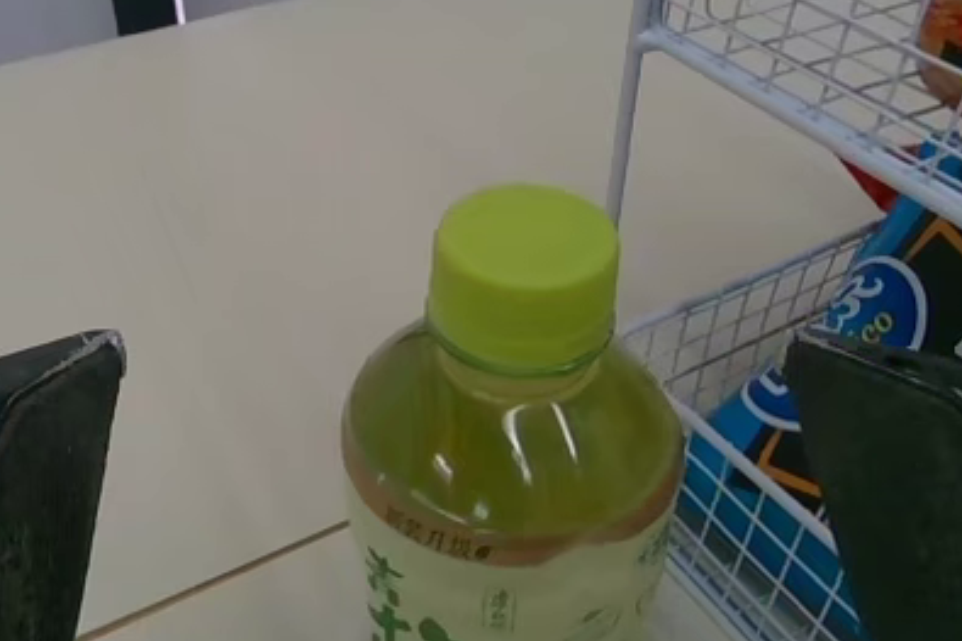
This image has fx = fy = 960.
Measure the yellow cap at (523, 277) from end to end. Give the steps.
True span ≈ 3.1 cm
Opposite edges: (523, 186), (523, 369)
Span in the image = 369 − 186 = 183 px
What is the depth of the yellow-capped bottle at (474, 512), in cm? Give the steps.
True span ≈ 5.8 cm
Opposite edges: (350, 524), (675, 493)
Span in the image = √((675 − 350)² + (524 − 493)²) = 326 px
Depth = focal length × true span ÷ span in the image = 960 × 5.8 ÷ 326 = 17.1 cm
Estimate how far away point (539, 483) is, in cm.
15.7
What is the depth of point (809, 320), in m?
0.307
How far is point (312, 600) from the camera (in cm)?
28.0
